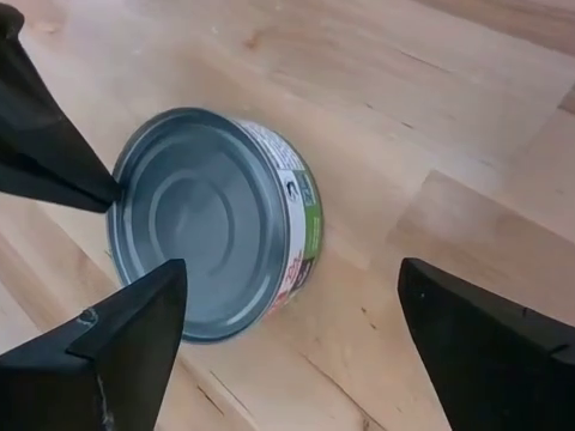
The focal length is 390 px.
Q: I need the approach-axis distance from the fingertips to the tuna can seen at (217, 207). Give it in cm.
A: 3.2 centimetres
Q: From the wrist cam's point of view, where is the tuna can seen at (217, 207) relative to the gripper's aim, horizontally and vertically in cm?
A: left 2.7 centimetres and up 1.0 centimetres
